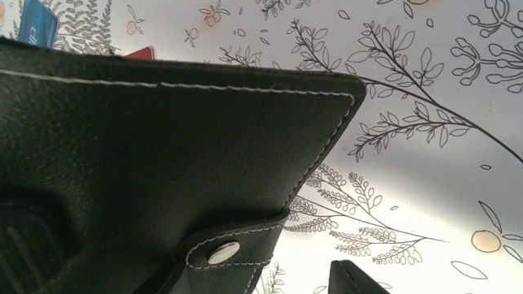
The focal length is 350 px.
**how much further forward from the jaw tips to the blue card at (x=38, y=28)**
207 millimetres.

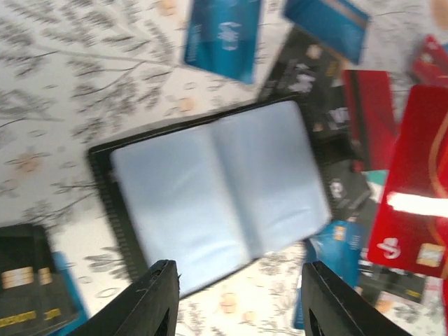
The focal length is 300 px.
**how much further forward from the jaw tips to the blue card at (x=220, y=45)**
159 millimetres.

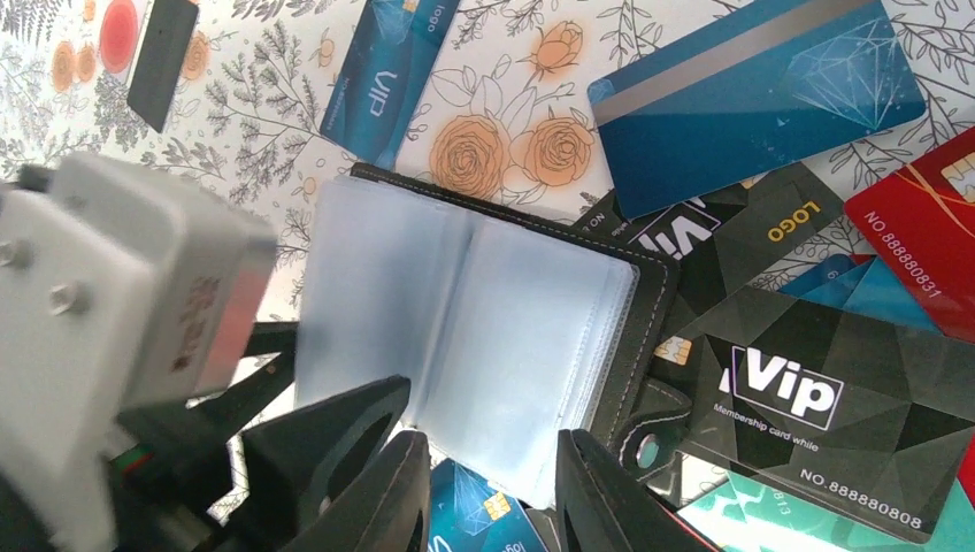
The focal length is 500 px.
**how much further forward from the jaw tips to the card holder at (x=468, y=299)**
101 millimetres.

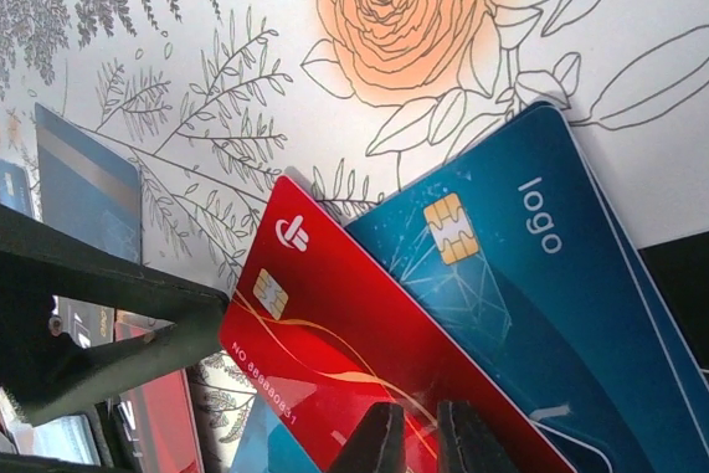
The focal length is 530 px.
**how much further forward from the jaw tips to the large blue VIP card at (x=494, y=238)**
7 millimetres.

